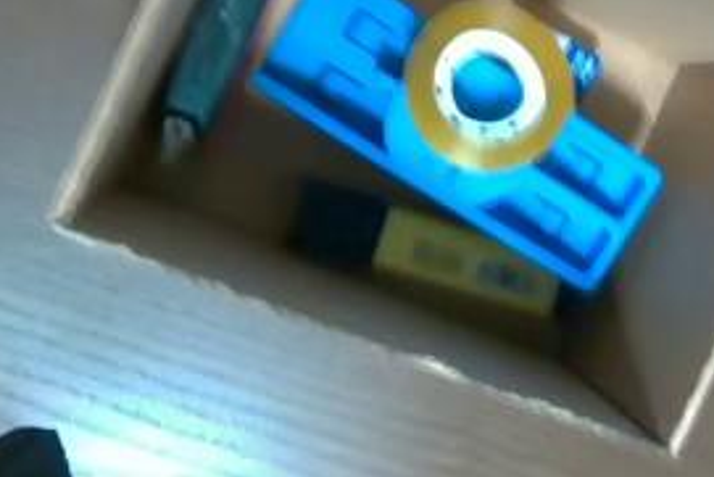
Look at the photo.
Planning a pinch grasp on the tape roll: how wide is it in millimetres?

55

